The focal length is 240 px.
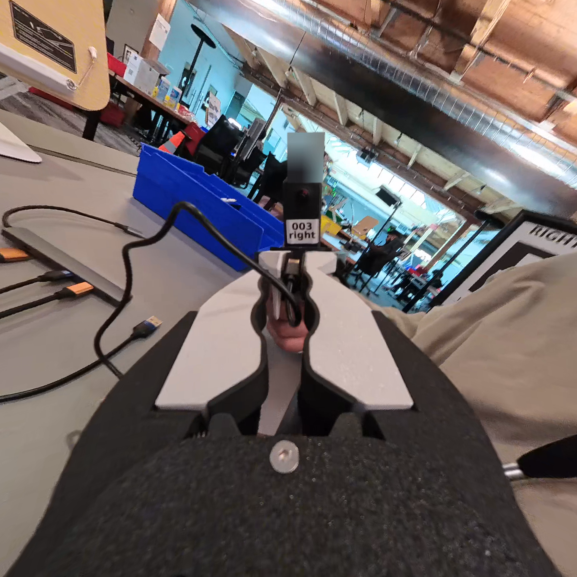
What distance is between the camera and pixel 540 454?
0.184 metres

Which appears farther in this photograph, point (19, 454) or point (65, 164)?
point (65, 164)

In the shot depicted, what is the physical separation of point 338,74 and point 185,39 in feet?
11.582

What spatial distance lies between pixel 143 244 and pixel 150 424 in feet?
0.321

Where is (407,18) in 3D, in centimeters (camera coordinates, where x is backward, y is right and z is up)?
(-311.3, 152.2, 345.7)

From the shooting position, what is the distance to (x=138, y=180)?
470 millimetres

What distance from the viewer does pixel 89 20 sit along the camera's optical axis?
1.210 feet

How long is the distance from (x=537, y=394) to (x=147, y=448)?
30.2 cm

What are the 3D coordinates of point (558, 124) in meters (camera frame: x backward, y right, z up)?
(-2.863, 3.168, 1.928)

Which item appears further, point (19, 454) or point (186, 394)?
point (19, 454)

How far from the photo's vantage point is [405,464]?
0.048 metres

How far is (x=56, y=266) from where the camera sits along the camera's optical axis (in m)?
0.234

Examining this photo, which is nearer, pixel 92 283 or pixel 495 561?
pixel 495 561

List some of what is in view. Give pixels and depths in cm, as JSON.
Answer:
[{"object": "slim grey hub", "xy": [64, 258], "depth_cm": 24.3}, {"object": "worktop", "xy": [174, 280], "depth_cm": 33.5}]

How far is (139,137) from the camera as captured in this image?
439.1 centimetres

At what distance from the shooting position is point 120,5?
14.961 ft

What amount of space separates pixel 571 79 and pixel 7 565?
468.5cm

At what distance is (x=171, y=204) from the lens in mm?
467
